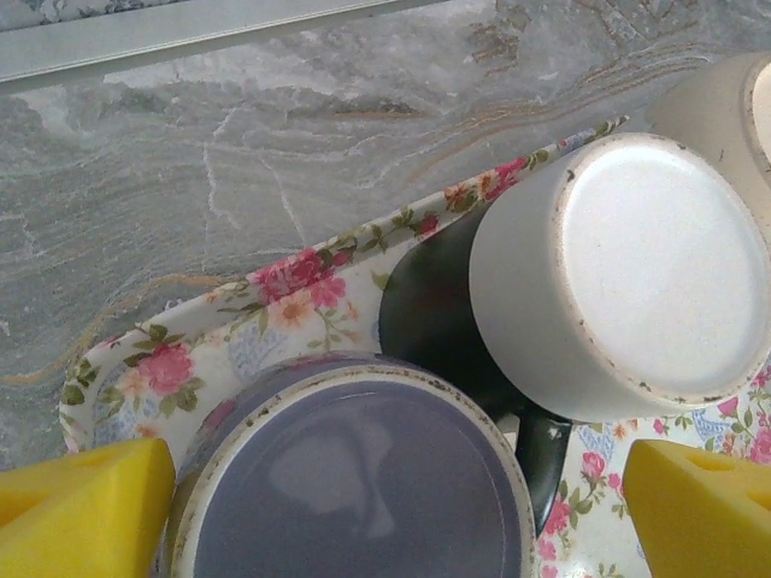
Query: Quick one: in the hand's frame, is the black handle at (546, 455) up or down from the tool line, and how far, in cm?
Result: down: 2.6 cm
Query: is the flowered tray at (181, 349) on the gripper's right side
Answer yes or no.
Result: no
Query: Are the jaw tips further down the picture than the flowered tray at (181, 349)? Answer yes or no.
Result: yes
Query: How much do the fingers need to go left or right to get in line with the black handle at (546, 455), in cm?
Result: right: 4.1 cm
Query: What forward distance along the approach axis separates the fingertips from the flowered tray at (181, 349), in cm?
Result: 7.3 cm
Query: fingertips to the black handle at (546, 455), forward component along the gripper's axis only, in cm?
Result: 3.0 cm
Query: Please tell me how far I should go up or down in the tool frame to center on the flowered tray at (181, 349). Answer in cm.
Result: down: 2.1 cm
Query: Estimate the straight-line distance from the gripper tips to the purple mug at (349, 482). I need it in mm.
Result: 10 mm
